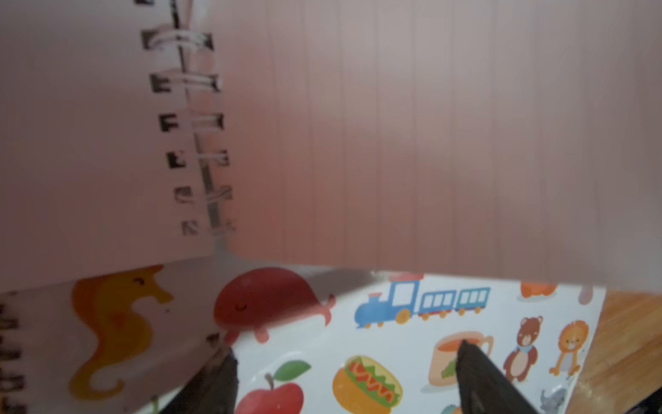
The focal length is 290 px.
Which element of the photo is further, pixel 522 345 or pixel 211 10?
pixel 522 345

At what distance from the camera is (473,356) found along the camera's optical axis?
0.09 meters

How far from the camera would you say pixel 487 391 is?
0.08m

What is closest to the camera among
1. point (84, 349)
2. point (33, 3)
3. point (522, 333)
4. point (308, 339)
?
point (33, 3)

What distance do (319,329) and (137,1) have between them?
0.11 metres

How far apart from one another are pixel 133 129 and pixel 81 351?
65mm

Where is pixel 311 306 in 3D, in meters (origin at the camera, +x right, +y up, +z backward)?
(-0.007, -0.036, -0.112)

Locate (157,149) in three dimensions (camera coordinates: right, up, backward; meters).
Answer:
(-0.047, 0.015, -0.078)

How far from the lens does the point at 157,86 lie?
0.07 meters

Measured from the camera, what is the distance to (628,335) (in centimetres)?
22.6

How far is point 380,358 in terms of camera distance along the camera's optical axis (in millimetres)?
133

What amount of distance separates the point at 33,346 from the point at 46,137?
0.186 feet

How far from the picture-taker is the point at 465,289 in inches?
5.55

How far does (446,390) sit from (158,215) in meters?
0.16

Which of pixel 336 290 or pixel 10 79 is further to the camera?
pixel 336 290

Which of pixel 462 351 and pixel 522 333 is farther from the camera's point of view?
pixel 522 333

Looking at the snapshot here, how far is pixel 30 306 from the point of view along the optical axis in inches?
3.20

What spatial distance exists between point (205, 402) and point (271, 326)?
0.03 meters

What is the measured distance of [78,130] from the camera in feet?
0.23

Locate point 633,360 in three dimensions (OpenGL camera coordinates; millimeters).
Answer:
(260, -123, -243)

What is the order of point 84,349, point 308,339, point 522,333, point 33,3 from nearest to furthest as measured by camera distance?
point 33,3 < point 84,349 < point 308,339 < point 522,333

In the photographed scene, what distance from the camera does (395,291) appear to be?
125 millimetres
